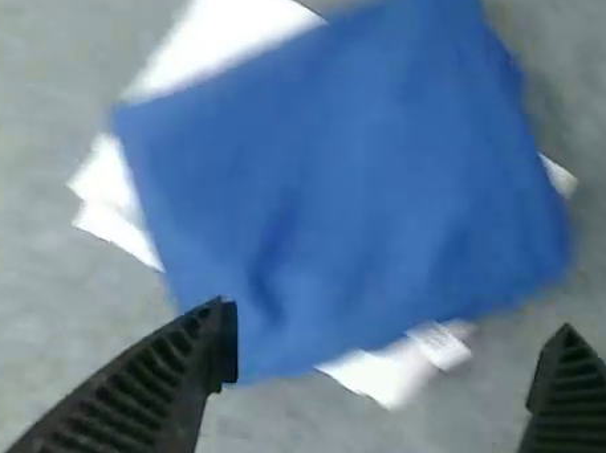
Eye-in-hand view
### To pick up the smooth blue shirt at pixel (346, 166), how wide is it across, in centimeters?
16.3 centimeters

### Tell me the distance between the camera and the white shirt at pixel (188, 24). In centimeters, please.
28.9 centimeters

